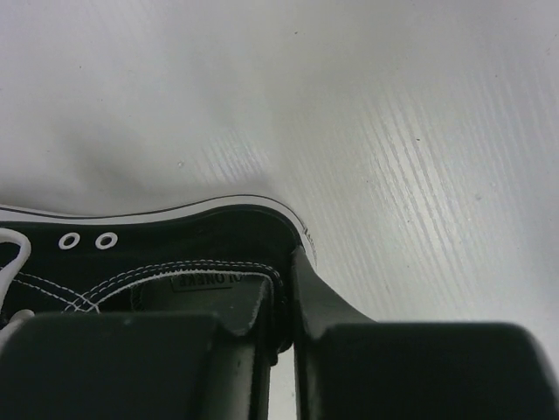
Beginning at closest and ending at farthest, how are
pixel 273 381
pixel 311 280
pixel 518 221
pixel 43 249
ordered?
pixel 311 280 → pixel 43 249 → pixel 518 221 → pixel 273 381

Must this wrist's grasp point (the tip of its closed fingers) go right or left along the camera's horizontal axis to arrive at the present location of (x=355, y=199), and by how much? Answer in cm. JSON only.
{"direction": "right", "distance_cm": 3.8}

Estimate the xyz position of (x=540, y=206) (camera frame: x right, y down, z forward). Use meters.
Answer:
(0.127, -0.002, 0.169)

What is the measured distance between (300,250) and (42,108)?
0.470 feet

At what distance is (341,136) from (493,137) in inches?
2.83

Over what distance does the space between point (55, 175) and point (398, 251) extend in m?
0.183

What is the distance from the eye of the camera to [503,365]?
1.23 inches

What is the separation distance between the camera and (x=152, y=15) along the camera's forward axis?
0.494ft

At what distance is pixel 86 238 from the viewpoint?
0.495 ft

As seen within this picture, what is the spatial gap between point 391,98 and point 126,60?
0.124 meters

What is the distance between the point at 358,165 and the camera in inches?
6.56

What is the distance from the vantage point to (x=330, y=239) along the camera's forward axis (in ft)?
0.587

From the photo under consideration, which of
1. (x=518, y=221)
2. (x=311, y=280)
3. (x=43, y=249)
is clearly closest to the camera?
(x=311, y=280)

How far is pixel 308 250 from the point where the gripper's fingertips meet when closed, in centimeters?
3.0

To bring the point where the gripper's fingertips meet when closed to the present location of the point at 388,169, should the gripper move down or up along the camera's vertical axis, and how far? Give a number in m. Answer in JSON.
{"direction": "up", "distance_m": 0.039}

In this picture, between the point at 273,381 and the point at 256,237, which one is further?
the point at 273,381

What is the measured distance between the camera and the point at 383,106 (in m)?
0.158

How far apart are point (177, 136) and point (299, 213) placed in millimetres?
71

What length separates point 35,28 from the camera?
0.154 meters

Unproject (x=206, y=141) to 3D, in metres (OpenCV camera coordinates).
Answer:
(-0.038, -0.034, 0.166)

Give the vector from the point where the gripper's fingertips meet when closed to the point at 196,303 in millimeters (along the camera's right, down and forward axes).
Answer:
(-37, 22, 1)

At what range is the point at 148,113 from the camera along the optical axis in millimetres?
164

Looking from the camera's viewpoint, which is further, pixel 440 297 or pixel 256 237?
pixel 440 297

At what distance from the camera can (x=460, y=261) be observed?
17.9 cm

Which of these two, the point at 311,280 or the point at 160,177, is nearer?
the point at 311,280

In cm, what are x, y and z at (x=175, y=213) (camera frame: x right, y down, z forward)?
(-5.4, 0.1, 17.0)
